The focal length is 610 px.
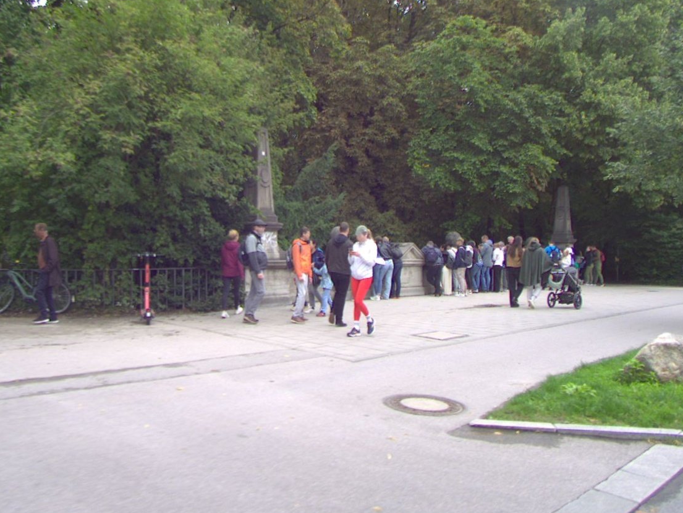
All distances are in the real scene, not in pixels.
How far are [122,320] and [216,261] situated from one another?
312 cm

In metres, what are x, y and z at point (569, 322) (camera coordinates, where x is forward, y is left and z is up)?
(12.63, -4.27, -1.21)

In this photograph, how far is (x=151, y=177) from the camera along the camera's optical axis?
47.0 feet

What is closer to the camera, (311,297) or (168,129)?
(168,129)

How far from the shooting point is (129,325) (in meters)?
9.99

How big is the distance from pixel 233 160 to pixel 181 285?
328cm

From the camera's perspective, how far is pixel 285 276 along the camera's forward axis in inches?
578

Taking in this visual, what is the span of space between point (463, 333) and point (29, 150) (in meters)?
7.61

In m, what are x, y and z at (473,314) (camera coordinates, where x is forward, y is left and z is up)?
(13.53, -2.70, -1.17)

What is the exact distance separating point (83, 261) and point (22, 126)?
2855 millimetres

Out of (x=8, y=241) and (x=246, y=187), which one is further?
(x=246, y=187)

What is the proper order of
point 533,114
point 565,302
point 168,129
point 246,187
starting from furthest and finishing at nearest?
point 533,114 > point 565,302 > point 246,187 > point 168,129

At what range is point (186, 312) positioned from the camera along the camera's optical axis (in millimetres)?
12212

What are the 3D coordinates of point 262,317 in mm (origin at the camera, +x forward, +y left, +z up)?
(11708, 1532, -1131)

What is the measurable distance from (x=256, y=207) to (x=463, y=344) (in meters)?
6.05

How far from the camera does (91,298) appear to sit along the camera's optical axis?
11966mm

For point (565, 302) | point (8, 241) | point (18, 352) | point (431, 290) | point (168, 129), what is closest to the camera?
point (18, 352)

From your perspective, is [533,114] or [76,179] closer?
[76,179]

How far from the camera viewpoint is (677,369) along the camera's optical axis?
277 inches

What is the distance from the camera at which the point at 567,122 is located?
26724 millimetres

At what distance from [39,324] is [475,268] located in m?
14.9

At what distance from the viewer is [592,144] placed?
27226 mm

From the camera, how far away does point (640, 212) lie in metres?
34.3
